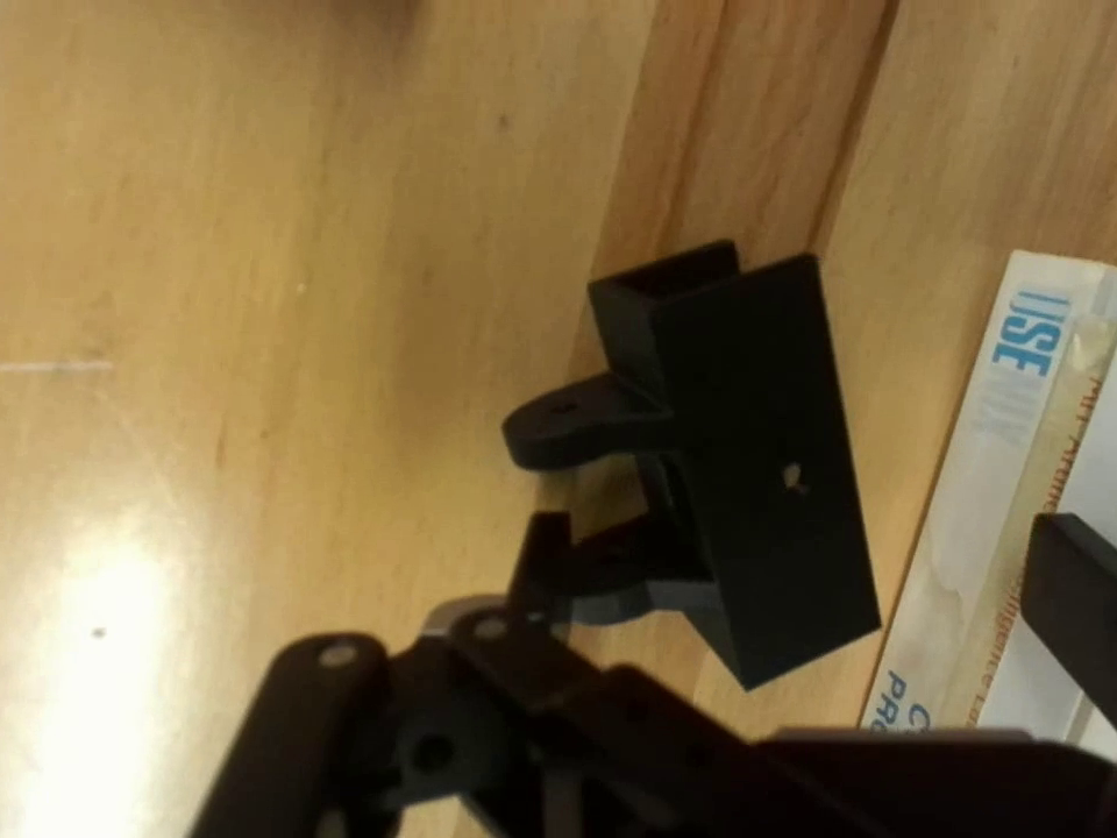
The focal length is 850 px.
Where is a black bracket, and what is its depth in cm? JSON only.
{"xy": [712, 403], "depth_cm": 14.2}
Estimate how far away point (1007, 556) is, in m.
0.181
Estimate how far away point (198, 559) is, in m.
0.152
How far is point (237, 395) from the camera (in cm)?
14.6
